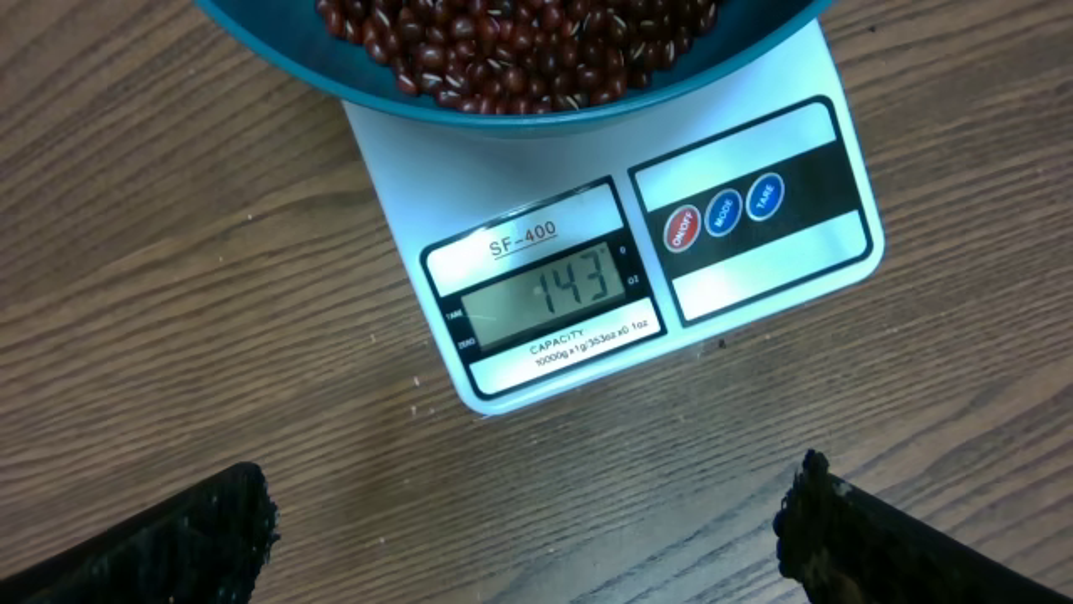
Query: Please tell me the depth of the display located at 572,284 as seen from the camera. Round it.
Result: Approx. 18 cm
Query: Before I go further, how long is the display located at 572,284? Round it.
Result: Approx. 5 cm
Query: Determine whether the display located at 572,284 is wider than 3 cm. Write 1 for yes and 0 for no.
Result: 0
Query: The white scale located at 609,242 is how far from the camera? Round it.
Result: Approx. 18 cm
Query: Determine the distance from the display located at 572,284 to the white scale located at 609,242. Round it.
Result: Approx. 2 cm
